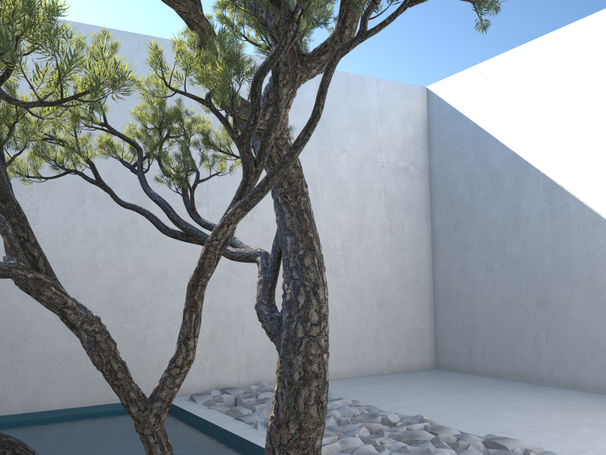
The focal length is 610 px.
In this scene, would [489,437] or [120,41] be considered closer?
[489,437]

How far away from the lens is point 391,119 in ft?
19.3

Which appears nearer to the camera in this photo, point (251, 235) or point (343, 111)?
point (251, 235)

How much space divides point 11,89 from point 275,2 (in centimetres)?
102

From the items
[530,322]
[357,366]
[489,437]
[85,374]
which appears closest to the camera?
[489,437]

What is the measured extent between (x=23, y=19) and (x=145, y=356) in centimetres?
389

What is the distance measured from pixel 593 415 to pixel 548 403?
0.41m

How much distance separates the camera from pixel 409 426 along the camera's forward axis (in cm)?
335

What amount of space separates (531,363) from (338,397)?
1701 mm

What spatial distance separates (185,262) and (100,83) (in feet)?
13.0

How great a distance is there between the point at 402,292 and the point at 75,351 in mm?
2953

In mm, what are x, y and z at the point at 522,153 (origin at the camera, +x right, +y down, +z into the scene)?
(1799, -602, 5092)

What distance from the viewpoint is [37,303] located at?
4.16m

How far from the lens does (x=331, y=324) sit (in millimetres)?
5330

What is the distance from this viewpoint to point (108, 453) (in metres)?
3.17

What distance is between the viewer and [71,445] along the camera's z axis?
11.0 feet

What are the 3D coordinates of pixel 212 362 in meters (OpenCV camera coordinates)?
(-0.71, 1.06, 4.75)

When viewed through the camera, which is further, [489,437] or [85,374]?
[85,374]

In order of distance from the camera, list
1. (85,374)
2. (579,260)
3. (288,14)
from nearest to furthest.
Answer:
(288,14) < (85,374) < (579,260)

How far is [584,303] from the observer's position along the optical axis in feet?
14.9

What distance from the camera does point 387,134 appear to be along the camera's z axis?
19.2ft

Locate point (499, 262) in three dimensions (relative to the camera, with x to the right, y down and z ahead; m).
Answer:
(1.68, 0.30, 5.25)

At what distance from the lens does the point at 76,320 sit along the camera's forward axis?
54.4 inches
